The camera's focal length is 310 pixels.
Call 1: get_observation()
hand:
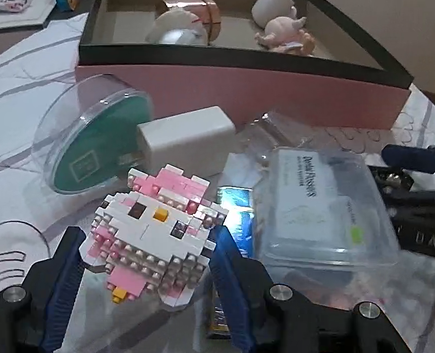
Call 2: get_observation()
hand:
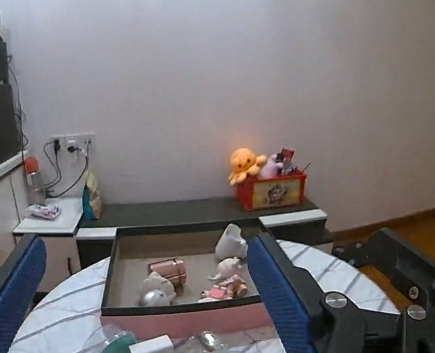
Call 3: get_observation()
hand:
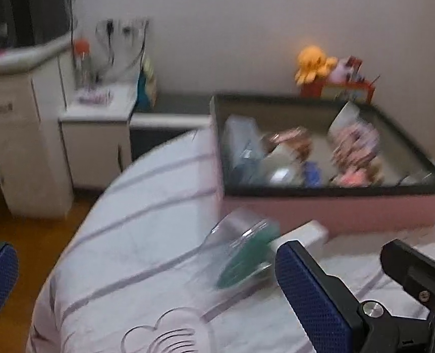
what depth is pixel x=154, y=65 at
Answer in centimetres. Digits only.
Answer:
136.6
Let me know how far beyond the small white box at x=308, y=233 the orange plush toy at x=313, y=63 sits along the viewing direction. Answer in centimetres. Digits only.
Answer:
100.2
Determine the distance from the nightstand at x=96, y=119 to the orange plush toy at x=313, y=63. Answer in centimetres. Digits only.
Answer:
93.9
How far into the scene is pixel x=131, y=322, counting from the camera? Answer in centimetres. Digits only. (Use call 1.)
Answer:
11.9
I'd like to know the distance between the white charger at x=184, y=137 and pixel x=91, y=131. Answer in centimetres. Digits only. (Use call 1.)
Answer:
4.5
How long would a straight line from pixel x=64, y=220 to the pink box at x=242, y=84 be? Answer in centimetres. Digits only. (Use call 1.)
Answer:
13.4
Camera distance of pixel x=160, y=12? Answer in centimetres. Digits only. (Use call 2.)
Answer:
134.0
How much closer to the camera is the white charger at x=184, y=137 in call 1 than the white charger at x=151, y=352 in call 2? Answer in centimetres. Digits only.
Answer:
15.4
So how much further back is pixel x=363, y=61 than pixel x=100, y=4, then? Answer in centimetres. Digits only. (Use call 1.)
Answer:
4.6
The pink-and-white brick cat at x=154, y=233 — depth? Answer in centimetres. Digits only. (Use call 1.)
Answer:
9.7
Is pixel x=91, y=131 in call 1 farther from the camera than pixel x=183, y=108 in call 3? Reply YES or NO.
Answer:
NO.
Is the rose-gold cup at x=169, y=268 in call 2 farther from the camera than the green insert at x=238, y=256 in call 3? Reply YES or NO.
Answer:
YES.
